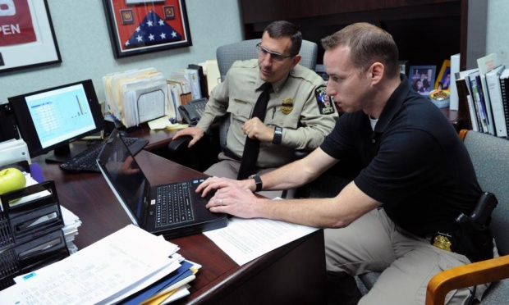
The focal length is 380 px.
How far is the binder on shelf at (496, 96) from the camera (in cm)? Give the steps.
Edges: (495, 68), (497, 136)
Real size ~ 30.1 cm
Size in pixels = sqrt((497 - 495)**2 + (136 - 68)**2) = 68 px
Depth = focal length * real size / size in pixels = 380 * 30.1 / 68 = 168.2 cm
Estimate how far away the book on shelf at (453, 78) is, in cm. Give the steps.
Edges: (455, 54), (453, 110)
Real size ~ 28.5 cm
Size in pixels = sqrt((455 - 453)**2 + (110 - 54)**2) = 56 px
Depth = focal length * real size / size in pixels = 380 * 28.5 / 56 = 193.4 cm
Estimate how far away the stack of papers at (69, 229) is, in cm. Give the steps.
Edges: (67, 209), (71, 254)
Real size ~ 12.1 cm
Size in pixels = sqrt((71 - 67)**2 + (254 - 209)**2) = 45 px
Depth = focal length * real size / size in pixels = 380 * 12.1 / 45 = 102.2 cm
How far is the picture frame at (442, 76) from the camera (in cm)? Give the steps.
Edges: (445, 59), (442, 89)
Real size ~ 17.5 cm
Size in pixels = sqrt((445 - 442)**2 + (89 - 59)**2) = 30 px
Depth = focal length * real size / size in pixels = 380 * 17.5 / 30 = 221.7 cm
